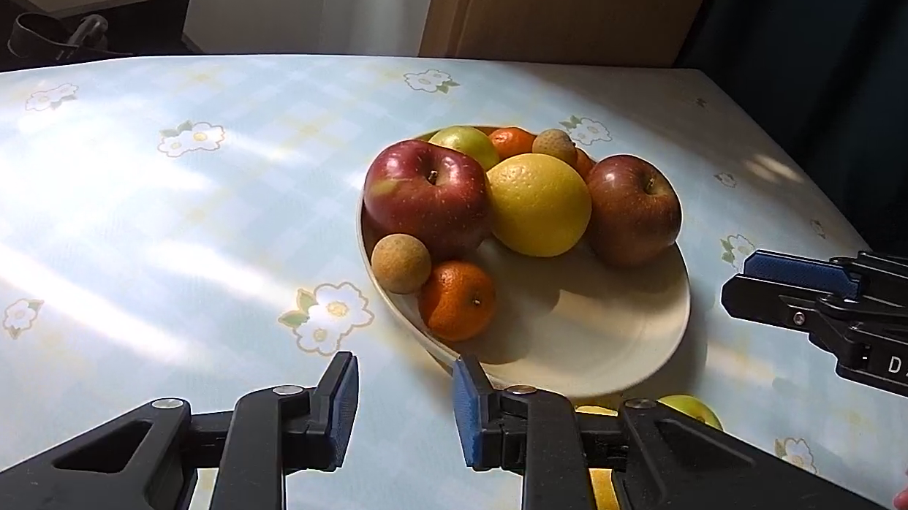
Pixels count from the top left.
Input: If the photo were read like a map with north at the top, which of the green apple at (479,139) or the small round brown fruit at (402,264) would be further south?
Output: the small round brown fruit
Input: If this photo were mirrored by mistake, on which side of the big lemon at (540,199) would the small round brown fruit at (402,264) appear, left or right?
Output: right
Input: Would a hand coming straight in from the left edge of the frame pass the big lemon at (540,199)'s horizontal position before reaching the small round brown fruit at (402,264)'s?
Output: no
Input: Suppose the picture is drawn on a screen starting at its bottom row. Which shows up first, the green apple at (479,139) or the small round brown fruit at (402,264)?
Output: the small round brown fruit
